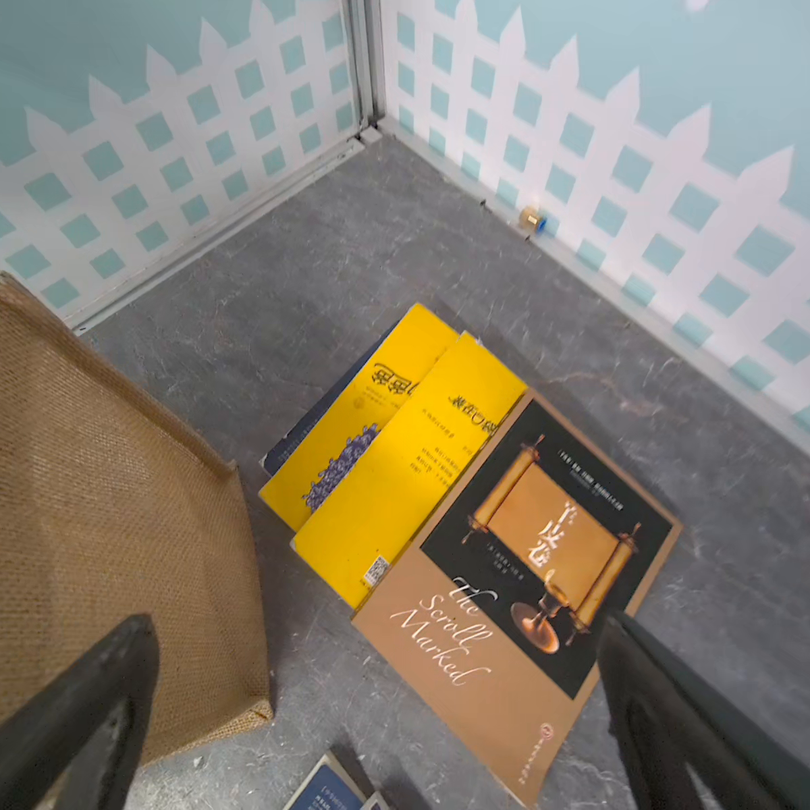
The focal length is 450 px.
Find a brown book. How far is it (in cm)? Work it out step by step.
Position in the image: (507, 582)
Opposite edges: (438, 714), (625, 474)
Apparent size = √((625 - 438)² + (714 - 474)²) = 304 px
Actual size ≈ 20.8 cm
Distance = focal length · actual size / apparent size = 450 · 20.8 / 304 = 30.8 cm
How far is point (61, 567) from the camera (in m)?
0.165
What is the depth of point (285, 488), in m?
0.356
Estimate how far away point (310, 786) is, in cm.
28.3
